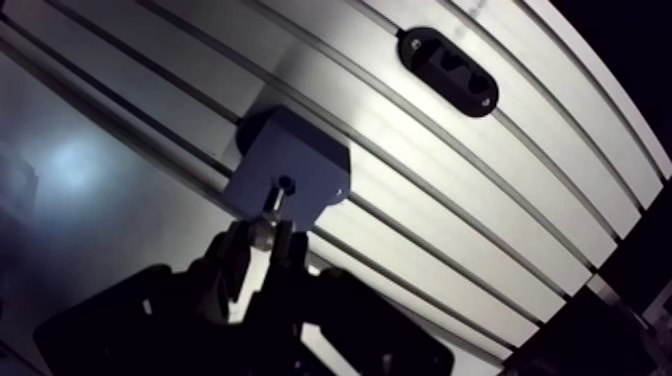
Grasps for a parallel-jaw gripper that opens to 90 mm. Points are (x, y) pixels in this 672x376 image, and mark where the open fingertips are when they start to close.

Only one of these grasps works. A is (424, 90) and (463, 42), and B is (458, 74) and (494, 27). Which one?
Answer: A

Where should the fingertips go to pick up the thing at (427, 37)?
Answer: [[431, 95], [471, 49]]

